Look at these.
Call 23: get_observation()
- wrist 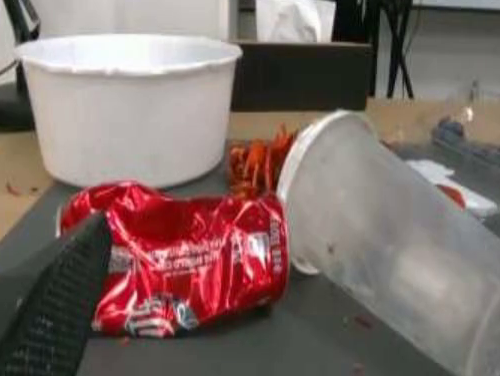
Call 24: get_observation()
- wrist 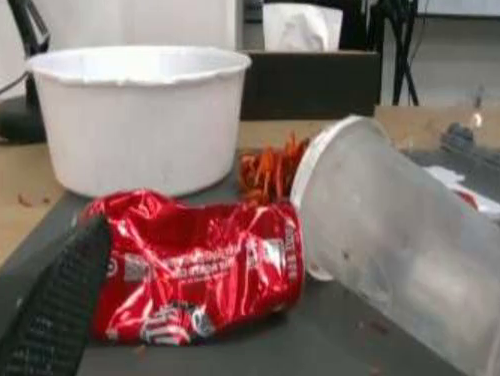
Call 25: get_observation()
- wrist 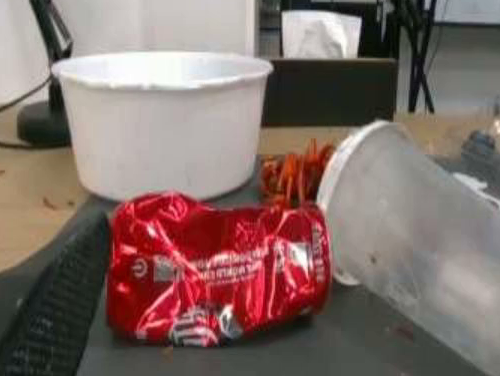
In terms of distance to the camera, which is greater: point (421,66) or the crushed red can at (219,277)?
point (421,66)
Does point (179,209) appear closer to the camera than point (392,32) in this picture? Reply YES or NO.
YES
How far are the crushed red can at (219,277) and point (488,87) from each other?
285.5 cm
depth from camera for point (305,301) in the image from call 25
28.2 cm
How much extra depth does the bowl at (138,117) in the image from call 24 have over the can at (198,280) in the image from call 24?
13.6 cm
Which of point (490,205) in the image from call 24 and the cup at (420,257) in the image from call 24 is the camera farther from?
point (490,205) in the image from call 24
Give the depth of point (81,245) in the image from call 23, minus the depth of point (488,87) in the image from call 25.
-263.1 cm
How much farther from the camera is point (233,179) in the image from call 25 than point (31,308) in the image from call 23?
40.2 cm
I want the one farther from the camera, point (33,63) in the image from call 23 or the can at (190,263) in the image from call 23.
point (33,63) in the image from call 23
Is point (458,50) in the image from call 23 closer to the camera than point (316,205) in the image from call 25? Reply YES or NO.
NO
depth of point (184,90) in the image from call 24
42.5 cm
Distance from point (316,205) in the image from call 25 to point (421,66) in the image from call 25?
199.3 cm
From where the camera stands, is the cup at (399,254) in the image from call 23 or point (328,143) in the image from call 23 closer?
the cup at (399,254) in the image from call 23
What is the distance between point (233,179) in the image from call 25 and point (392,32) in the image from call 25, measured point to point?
188.7 cm
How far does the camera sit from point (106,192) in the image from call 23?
29.3 cm
